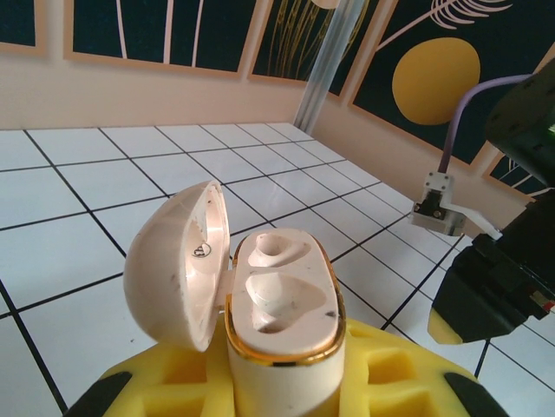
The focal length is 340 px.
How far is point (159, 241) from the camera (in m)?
0.06
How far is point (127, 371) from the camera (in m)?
0.06
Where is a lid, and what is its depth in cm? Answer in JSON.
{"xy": [178, 256], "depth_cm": 6.2}
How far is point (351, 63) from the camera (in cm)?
83.5
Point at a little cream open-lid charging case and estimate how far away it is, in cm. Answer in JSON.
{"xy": [278, 297], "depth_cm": 7.3}
